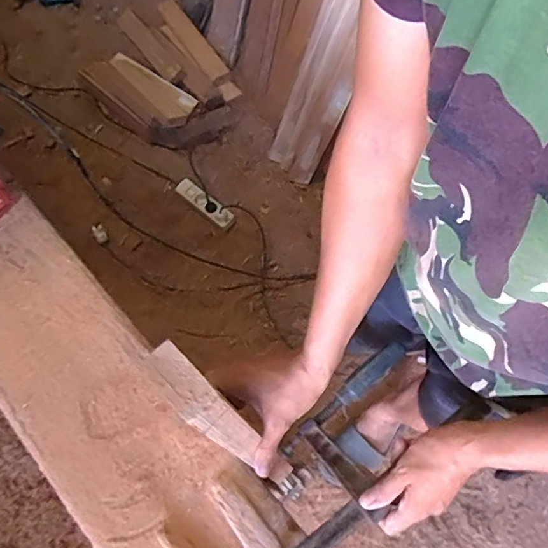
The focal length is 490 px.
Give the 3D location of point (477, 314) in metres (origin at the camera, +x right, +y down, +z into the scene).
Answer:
(0.155, 0.031, 0.374)

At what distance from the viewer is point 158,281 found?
1460 mm

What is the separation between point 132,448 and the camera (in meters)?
0.63

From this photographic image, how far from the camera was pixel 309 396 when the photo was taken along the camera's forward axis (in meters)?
0.55

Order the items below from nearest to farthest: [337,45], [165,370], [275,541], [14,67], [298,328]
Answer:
[165,370] → [275,541] → [337,45] → [298,328] → [14,67]

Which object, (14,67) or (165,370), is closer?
(165,370)

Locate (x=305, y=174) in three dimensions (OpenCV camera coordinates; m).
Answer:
(0.098, -0.303, 1.511)

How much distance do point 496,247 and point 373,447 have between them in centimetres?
100.7

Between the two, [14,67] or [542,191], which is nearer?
[542,191]

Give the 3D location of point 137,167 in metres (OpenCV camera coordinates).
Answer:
(-0.450, -0.350, 1.642)

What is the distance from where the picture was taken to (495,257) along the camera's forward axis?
1.011 feet

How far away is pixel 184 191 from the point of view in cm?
152.6

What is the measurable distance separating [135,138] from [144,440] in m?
1.28

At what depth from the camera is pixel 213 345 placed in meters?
1.39

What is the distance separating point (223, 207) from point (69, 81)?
2.785ft

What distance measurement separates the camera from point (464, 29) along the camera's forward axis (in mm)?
241

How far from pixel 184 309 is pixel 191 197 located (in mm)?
347

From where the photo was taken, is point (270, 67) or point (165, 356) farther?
point (270, 67)

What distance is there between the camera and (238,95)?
161.4 centimetres

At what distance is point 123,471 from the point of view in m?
0.62

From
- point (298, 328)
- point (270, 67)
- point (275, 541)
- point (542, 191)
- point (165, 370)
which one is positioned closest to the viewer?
point (542, 191)

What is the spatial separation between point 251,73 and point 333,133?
0.39m

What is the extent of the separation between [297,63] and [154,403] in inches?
44.86
